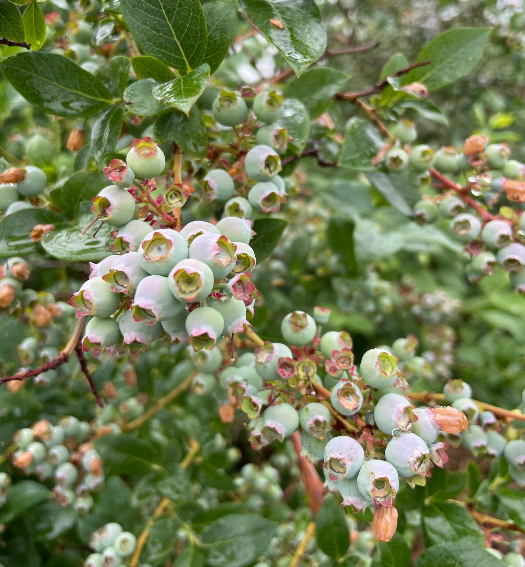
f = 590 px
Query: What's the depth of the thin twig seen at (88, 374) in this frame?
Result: The thin twig seen at (88, 374) lies at roughly 16.6cm from the camera.
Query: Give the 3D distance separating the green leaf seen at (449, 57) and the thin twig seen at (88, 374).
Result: The straight-line distance between the green leaf seen at (449, 57) and the thin twig seen at (88, 374) is 17.4cm.
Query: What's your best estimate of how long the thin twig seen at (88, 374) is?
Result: The true length of the thin twig seen at (88, 374), not its pixel size, is 2.0cm.
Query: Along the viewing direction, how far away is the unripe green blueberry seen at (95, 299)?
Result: The unripe green blueberry seen at (95, 299) lies at roughly 13.7cm from the camera.
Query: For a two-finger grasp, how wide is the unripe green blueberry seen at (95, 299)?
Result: Edge to edge, the unripe green blueberry seen at (95, 299) spans 1.2cm.
